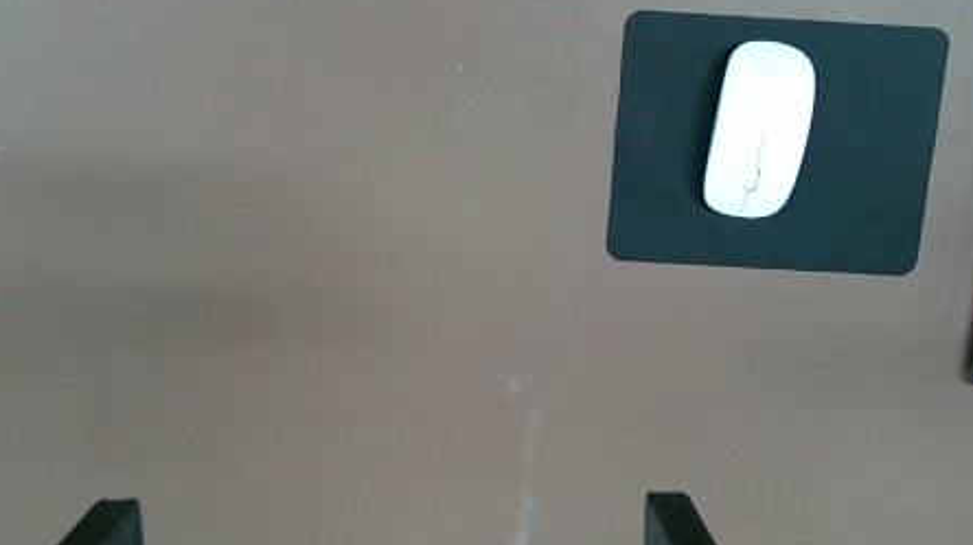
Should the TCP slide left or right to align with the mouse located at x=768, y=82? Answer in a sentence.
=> Relative to the gripper, the mouse located at x=768, y=82 is on the right.
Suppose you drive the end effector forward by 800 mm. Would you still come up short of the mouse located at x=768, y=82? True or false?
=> false
